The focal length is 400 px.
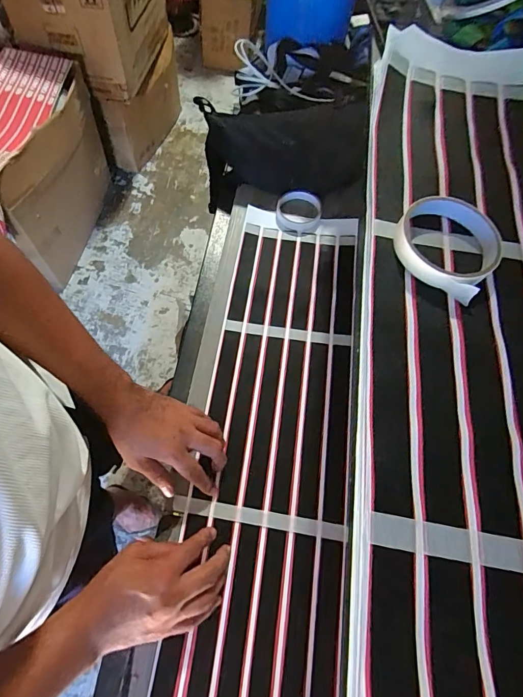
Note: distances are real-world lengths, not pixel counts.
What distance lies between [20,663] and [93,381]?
25.6 centimetres

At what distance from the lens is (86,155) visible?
147.1cm

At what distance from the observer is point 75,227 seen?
1.546 meters

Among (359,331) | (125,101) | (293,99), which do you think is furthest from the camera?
(125,101)

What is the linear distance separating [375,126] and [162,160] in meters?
1.726

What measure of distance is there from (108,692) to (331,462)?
376mm

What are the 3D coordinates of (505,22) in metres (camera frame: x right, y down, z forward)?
(0.287, -0.390, 0.462)

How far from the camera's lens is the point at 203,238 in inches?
64.95

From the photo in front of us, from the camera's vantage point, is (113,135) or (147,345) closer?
(147,345)

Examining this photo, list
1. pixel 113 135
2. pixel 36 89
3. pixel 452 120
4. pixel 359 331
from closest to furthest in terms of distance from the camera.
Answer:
pixel 359 331 → pixel 452 120 → pixel 36 89 → pixel 113 135

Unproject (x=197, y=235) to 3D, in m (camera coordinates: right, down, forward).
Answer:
(-0.282, -0.498, 1.661)

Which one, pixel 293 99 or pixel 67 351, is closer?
pixel 67 351

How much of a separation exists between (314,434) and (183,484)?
20.1cm

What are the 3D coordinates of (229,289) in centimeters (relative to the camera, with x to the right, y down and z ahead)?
(-6.0, -10.8, 68.5)

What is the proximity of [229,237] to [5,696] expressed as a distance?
0.651 meters

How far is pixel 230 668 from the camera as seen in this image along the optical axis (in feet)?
1.754

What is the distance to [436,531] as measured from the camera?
10.49 inches

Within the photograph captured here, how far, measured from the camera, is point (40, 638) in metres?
0.376

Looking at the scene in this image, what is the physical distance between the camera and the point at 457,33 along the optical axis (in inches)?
18.29

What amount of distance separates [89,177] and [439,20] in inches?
56.54

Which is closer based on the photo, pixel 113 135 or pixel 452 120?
pixel 452 120

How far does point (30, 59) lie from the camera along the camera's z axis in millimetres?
1245

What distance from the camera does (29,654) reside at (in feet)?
1.198
